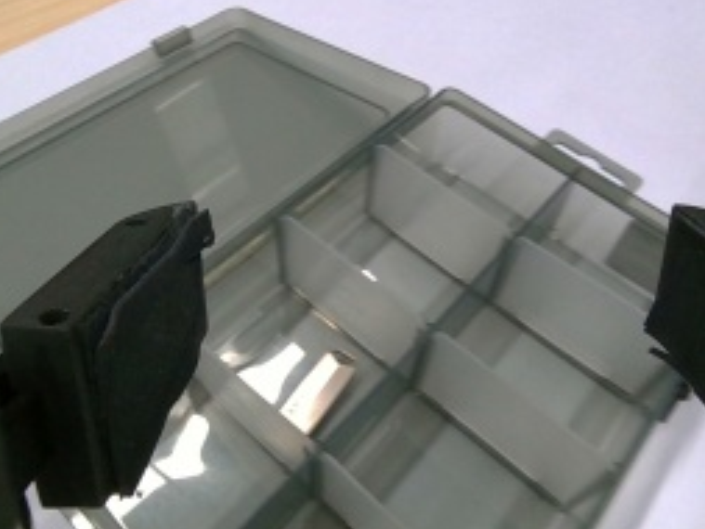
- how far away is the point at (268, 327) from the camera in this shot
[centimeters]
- 22.3 cm.
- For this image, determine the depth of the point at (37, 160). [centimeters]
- 26.1 cm or so.
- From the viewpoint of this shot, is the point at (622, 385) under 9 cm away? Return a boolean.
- False
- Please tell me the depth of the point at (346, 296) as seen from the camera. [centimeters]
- Maybe 20.4 cm.
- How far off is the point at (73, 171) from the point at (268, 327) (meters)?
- Best guess: 0.112 m.
